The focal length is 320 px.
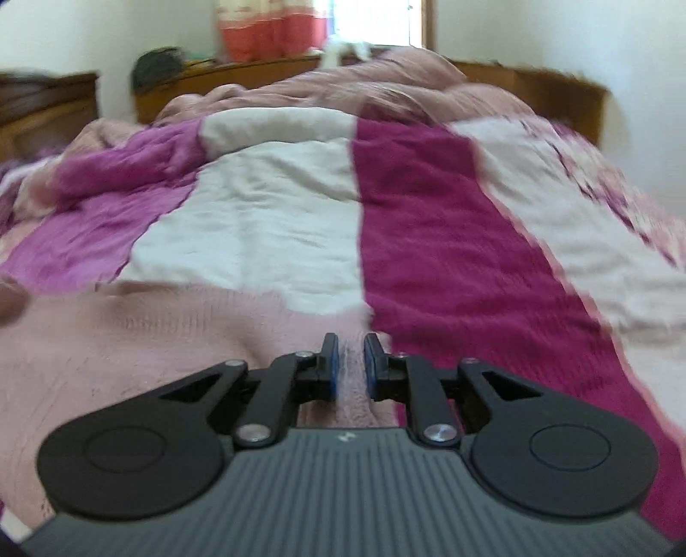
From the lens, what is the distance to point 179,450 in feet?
0.15

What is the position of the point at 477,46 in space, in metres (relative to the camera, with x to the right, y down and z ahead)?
(1.061, -1.791, 1.999)

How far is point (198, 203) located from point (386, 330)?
0.35 m

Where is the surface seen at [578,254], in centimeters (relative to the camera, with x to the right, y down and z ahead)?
(23.4, -1.1, 26.3)

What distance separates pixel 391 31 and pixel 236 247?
2577 mm

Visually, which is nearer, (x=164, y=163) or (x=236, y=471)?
(x=236, y=471)

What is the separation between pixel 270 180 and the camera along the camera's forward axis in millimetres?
430

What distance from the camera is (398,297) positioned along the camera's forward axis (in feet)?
0.80

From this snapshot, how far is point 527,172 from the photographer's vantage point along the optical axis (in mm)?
409

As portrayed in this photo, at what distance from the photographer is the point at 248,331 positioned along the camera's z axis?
0.21 metres

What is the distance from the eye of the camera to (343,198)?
419 mm

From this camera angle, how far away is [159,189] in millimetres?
495

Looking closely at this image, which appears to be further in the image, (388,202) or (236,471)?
(388,202)

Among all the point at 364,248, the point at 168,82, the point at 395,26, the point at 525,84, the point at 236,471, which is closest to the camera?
the point at 236,471

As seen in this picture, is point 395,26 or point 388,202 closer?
point 388,202

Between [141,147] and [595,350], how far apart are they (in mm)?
748

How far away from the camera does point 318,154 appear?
45.3 cm

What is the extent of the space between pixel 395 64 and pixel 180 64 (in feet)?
6.22

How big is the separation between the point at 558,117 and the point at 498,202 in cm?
187.0

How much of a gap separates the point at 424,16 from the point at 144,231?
8.550 ft

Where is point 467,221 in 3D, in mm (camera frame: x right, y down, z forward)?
(132, -49, 336)

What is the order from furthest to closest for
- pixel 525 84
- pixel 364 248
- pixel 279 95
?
pixel 525 84 > pixel 279 95 > pixel 364 248

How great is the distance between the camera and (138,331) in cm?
21.2
